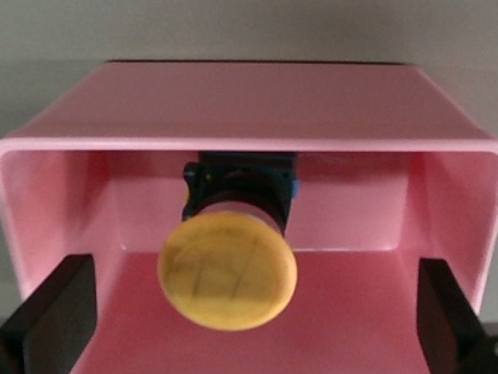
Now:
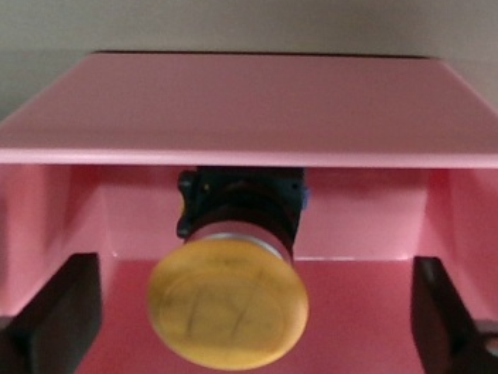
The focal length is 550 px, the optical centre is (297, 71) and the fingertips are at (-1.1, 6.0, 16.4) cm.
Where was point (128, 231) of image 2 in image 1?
[136, 225]
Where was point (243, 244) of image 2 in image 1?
[241, 217]
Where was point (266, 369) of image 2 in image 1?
[263, 334]
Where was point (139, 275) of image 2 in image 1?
[145, 266]
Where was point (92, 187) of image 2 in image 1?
[105, 183]
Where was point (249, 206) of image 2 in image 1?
[246, 190]
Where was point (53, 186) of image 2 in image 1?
[76, 176]
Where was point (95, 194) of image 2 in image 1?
[107, 190]
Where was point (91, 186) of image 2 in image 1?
[104, 181]
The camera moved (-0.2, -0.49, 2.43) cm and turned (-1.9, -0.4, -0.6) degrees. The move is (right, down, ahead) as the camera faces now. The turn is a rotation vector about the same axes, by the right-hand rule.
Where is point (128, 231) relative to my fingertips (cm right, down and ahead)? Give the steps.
In image 1: (136, 225)
Lens distortion: small
Without the rotation = (136, 225) rotated by (1.9, 0.4, 0.6) degrees = (140, 204)
Disparity in y = 204 - 231 = -27 px
Pixels from centre = 204 - 71 = 133 px
Depth = (focal length * move down - pixels from centre * move ahead) / disparity = (550 * (-0.49) - 133 * 2.43) / (-27) = (-269.5 - 323.19) / (-27) = -592.69 / (-27) = 22.0 cm
Right of the camera = (x - centre x) * depth / focal length = (128 - 297) * 22.0 / 550 = -6.8 cm
Down from the camera = (y - centre y) * depth / focal length = (231 - 71) * 22.0 / 550 = 6.4 cm
From the fingertips = (right, down, depth) - fingertips = (-6.8, 6.4, 22.0) - (-1.1, 6.0, 16.4) = (-5.7, 0.4, 5.6) cm
If I closed now, would that point be between the fingertips? no
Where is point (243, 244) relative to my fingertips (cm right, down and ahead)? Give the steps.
In image 1: (241, 217)
Lens distortion: small
Without the rotation = (241, 217) rotated by (1.9, 0.4, 0.6) degrees = (244, 197)
Disparity in y = 197 - 244 = -47 px
Pixels from centre = 197 - 71 = 126 px
Depth = (focal length * move down - pixels from centre * move ahead) / disparity = (550 * (-0.49) - 126 * 2.43) / (-47) = (-269.5 - 306.18) / (-47) = -575.68 / (-47) = 12.2 cm
Right of the camera = (x - centre x) * depth / focal length = (243 - 297) * 12.2 / 550 = -1.2 cm
Down from the camera = (y - centre y) * depth / focal length = (244 - 71) * 12.2 / 550 = 3.8 cm
From the fingertips = (right, down, depth) - fingertips = (-1.2, 3.8, 12.2) - (-1.1, 6.0, 16.4) = (-0.1, -2.2, -4.2) cm
If I closed now, would that point be between the fingertips? no
